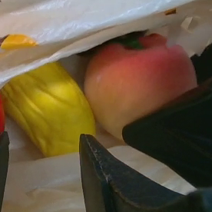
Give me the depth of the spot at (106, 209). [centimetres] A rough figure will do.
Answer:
8 centimetres
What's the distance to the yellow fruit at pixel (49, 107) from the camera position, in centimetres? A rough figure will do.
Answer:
18 centimetres
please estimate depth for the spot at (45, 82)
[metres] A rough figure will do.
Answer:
0.17 metres
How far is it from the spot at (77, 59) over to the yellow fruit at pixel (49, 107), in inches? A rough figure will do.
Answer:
2 inches
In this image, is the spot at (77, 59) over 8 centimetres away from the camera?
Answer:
yes
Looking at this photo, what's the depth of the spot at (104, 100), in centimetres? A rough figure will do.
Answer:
19 centimetres
